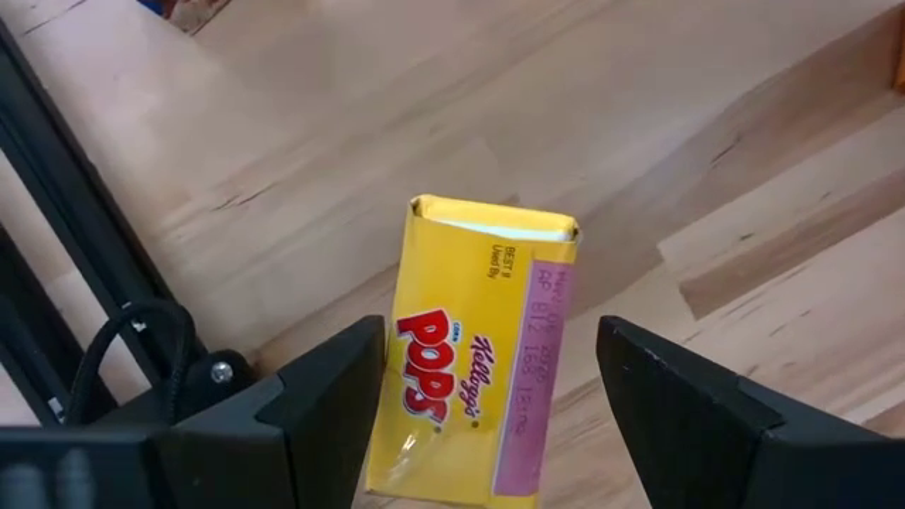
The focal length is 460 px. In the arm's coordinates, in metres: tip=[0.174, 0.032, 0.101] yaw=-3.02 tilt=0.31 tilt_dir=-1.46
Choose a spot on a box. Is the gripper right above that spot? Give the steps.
Box: pixel (474, 369)
Going straight down, the gripper lands at: (498, 338)
Error right in the picture ≈ -0.007 m
Error up in the picture ≈ -0.004 m
Picture right, in the arm's axes = (cos(yaw), sin(yaw)) = (cos(-3.02), sin(-3.02)) = (-0.993, -0.121)
Picture up, in the arm's axes = (-sin(yaw), cos(yaw)) = (0.121, -0.993)
Move = error right × picture right + error up × picture up = -0.007 × (-0.993, -0.121) + (-0.004) × (0.121, -0.993) = (0.006, 0.005) m
Goal = tip + move = (0.174, 0.032) + (0.006, 0.005) = (0.180, 0.037) m
Distance to move = √(0.006² + 0.005²) = 0.008 m
Lined up (within 0.02 m)? 0.008 < 0.02, so yes
